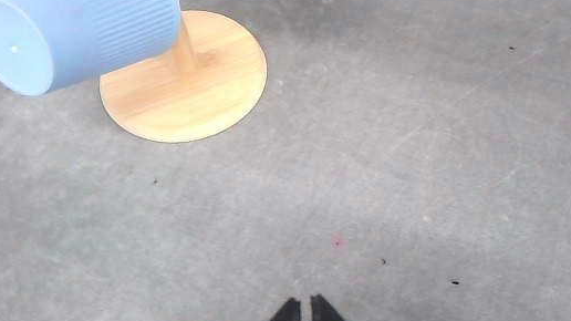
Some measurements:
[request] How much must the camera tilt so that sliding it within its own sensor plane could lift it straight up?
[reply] Approximately 57°
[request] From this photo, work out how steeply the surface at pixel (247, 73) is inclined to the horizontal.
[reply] Approximately 5°
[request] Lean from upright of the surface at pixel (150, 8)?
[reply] Approximately 19°
